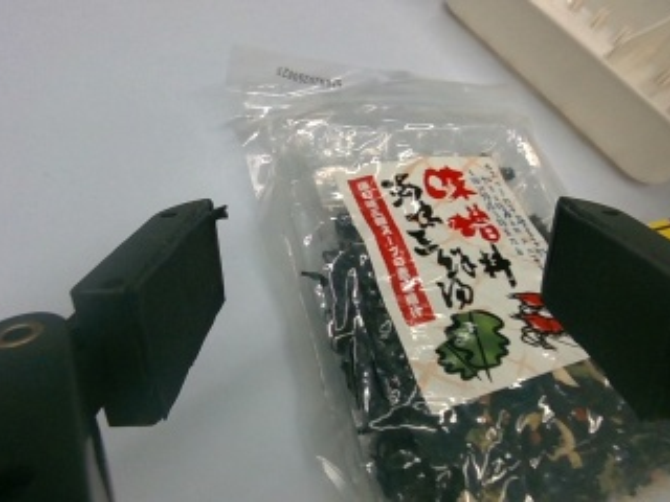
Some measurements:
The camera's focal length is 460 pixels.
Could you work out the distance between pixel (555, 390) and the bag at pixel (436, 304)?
0.060m.
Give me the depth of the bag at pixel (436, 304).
0.193m.
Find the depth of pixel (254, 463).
0.171m.
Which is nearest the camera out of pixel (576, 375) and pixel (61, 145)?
Pixel (576, 375).
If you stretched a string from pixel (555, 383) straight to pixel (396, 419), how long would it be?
0.072m.
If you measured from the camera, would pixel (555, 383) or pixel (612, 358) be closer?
Pixel (612, 358).
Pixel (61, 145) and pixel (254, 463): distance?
0.169m.
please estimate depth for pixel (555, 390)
0.183m.
